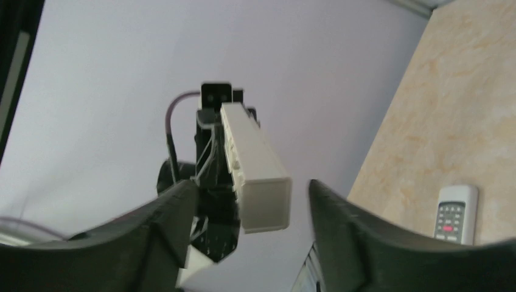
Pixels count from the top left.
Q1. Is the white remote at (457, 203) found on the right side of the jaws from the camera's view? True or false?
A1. true

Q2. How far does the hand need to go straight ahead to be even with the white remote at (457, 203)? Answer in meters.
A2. 0.102

